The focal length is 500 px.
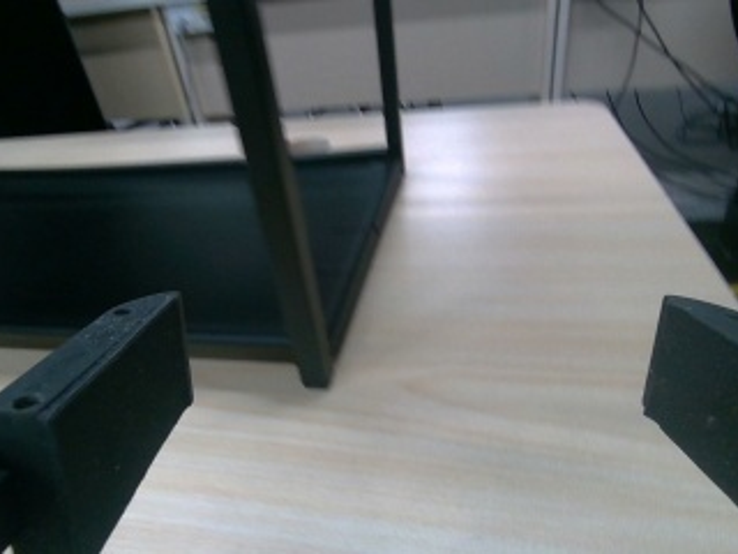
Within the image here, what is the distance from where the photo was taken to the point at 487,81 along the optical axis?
4.319 ft

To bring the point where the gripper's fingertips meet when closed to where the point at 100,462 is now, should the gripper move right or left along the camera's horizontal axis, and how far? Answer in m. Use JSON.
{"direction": "left", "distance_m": 0.044}

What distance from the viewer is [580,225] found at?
0.338 meters

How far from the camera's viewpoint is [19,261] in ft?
1.194

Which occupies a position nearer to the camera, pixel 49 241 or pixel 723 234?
pixel 49 241

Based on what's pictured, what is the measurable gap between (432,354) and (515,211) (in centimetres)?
16.4

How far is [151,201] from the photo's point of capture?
17.06 inches

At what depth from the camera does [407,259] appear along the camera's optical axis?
0.324 meters

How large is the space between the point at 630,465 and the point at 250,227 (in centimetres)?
28.6

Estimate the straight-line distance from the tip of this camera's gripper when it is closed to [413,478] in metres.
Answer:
0.105

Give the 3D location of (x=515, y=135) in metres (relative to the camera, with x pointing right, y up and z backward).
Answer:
(0.148, 0.143, -0.506)

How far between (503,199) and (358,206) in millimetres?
113

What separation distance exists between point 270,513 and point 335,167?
31.7cm

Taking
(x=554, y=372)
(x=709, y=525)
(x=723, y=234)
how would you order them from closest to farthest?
(x=709, y=525) < (x=554, y=372) < (x=723, y=234)

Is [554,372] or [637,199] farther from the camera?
[637,199]

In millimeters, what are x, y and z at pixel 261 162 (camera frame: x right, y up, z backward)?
(-41, 44, -193)

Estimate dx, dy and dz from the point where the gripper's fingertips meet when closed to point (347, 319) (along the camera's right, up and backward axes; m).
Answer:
(-0.020, -0.016, -0.154)

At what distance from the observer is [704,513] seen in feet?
0.550

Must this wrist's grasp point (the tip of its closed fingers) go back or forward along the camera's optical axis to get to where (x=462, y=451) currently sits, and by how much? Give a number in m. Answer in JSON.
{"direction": "forward", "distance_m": 0.086}

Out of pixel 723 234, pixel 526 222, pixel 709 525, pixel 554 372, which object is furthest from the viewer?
pixel 723 234

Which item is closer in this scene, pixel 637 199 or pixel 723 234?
pixel 637 199

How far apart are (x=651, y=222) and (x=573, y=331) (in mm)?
135

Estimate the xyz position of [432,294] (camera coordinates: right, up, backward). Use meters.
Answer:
(0.037, -0.010, -0.290)

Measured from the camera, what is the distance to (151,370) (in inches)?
3.09

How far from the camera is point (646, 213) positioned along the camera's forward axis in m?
0.343

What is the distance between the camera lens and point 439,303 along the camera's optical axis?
0.920 feet

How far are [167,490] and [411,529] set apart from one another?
0.097 m
